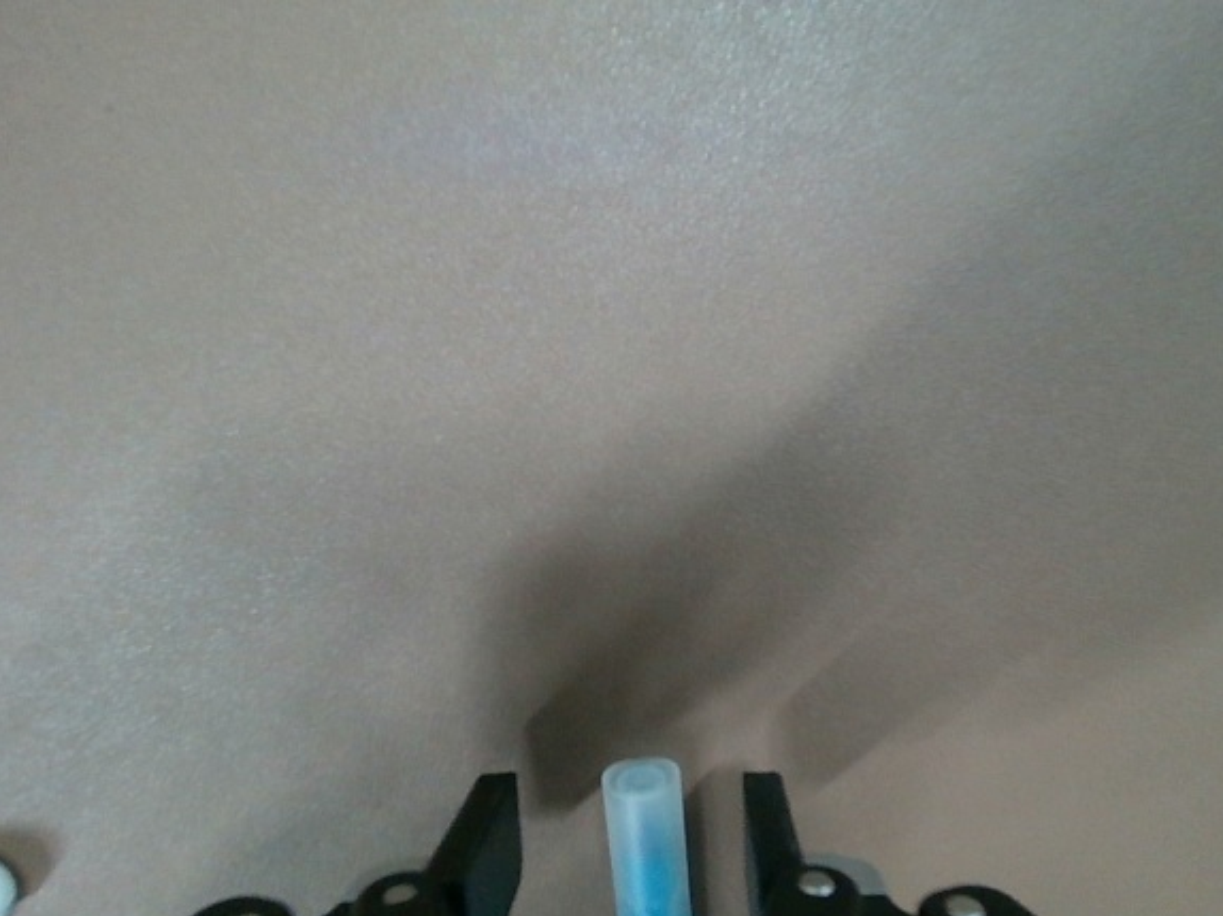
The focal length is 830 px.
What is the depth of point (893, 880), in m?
0.18
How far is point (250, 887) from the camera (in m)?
0.17
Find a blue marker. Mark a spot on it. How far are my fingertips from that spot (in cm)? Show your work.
Where the fingertips would meet: pixel (630, 814), depth ~ 16.4 cm
Blue marker: pixel (644, 793), depth ~ 16.1 cm
Ahead = object depth - fingertip depth = 16.1 - 16.4 = -0.3 cm
Right of the fingertips ~ 0.3 cm
Down from the fingertips ~ -0.5 cm
Distance = sqrt(ahead**2 + right**2 + down**2) = sqrt((-0.3)**2 + 0.3**2 + (-0.5)**2) = 0.7 cm
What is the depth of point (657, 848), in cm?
16.2
